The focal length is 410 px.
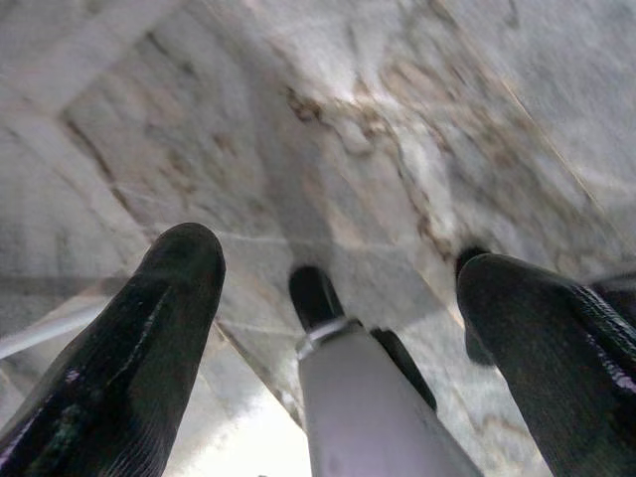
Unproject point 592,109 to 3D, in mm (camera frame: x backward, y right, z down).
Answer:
(-685, 458, -226)

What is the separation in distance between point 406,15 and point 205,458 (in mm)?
790

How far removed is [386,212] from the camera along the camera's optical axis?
0.66 metres

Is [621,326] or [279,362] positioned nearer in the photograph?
[621,326]

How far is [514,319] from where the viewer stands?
80 millimetres

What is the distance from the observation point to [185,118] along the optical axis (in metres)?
0.65

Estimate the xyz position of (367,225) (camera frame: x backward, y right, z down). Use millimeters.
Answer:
(-660, 71, -27)

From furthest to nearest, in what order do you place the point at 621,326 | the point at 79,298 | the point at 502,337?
the point at 79,298, the point at 502,337, the point at 621,326

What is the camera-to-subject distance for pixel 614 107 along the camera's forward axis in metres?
0.69

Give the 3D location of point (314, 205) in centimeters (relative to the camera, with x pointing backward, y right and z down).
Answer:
(-65.6, -1.4, -5.9)

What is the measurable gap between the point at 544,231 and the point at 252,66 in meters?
0.55

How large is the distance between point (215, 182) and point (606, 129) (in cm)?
66.4

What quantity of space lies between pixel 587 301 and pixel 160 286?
0.238 ft

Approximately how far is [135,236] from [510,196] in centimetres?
61.4

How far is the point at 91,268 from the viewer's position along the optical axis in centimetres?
63.8

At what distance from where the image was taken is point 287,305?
2.131ft

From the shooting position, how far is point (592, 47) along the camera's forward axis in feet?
2.25

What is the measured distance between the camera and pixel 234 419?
2.098 feet

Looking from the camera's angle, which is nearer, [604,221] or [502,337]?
[502,337]

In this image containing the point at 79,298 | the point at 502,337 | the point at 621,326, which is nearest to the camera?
the point at 621,326

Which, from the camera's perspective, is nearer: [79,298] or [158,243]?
[158,243]

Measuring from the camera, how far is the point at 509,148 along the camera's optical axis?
675 mm
